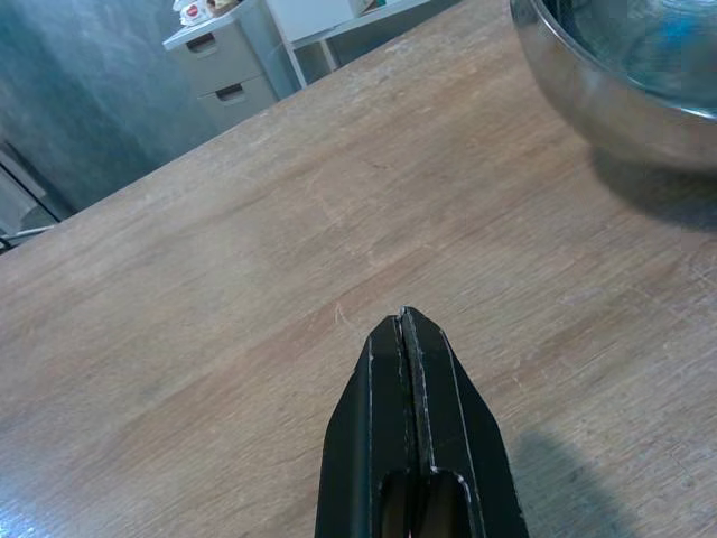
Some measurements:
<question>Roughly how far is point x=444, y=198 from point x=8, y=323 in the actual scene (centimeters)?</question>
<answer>~33.6 centimeters.</answer>
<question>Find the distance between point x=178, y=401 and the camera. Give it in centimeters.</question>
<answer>~20.1 centimeters.</answer>
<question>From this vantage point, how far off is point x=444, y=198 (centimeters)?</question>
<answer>~24.4 centimeters.</answer>
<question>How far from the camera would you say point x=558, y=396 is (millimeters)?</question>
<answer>~138 millimeters.</answer>
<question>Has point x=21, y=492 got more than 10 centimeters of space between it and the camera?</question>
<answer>Yes.</answer>
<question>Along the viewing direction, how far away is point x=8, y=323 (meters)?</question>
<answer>~0.340 meters.</answer>
